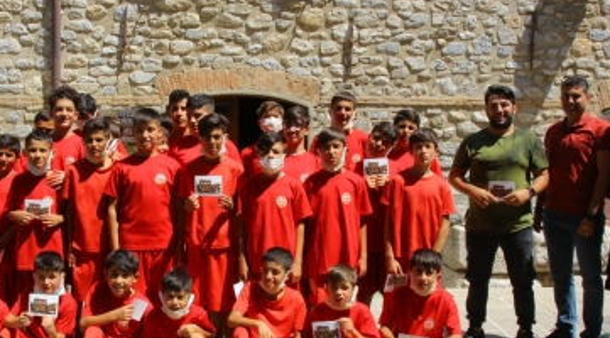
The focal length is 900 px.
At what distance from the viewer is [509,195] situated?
6474 millimetres

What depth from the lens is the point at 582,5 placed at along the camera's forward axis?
9884mm

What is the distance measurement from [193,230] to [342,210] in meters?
0.98

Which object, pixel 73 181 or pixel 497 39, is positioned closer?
pixel 73 181

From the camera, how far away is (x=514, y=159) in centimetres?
652

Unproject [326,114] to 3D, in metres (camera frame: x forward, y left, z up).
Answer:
(9.66, -0.23, 0.59)

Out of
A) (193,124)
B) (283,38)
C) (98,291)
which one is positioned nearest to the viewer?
(98,291)

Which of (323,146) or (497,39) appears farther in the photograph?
(497,39)

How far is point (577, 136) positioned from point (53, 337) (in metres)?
3.87

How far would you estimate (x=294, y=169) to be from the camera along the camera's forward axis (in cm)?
623

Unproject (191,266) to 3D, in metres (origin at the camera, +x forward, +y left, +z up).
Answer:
(5.89, 0.75, -0.64)

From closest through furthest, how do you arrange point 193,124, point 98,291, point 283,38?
point 98,291, point 193,124, point 283,38

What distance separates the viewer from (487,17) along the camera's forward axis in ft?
32.1

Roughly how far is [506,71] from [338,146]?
175 inches

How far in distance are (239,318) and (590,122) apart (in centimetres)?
299

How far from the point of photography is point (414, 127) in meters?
6.93

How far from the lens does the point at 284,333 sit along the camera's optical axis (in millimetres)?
5402

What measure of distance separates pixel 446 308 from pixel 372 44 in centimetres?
470

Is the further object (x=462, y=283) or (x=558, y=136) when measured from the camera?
(x=462, y=283)

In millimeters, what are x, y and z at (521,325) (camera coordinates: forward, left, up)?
(6833, -1610, -1169)

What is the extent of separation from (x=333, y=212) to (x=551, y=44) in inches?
194

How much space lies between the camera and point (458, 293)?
30.9 ft

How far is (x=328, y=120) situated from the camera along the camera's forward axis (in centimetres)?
962
